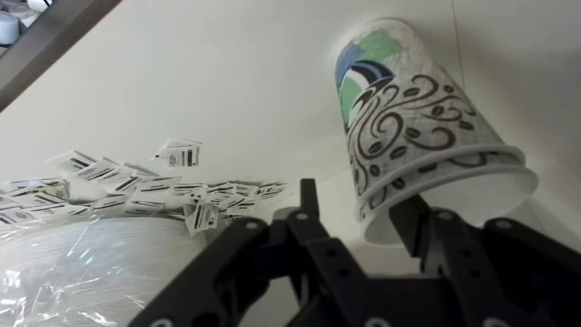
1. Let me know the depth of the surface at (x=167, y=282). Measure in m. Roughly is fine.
0.32
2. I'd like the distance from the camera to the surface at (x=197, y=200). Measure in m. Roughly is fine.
0.36
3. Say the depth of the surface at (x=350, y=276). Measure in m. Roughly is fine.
0.09
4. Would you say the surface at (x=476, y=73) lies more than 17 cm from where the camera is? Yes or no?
yes
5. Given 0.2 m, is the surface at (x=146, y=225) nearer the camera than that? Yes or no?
no
